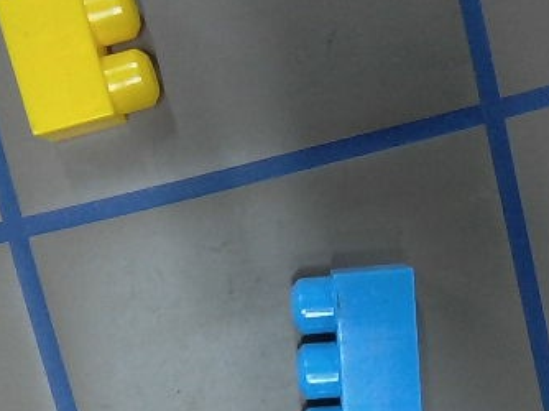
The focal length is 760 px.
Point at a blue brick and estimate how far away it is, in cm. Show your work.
Location: (367, 369)
Edges: (298, 373), (418, 365)
Size in the image = sqrt((418 - 298)^2 + (373 - 365)^2) = 120 px
Actual size ≈ 5.7 cm
Depth = focal length * actual size / size in the image = 760 * 5.7 / 120 = 36.1 cm
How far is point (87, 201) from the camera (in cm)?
37.1
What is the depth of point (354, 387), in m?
0.357
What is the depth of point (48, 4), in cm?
33.0
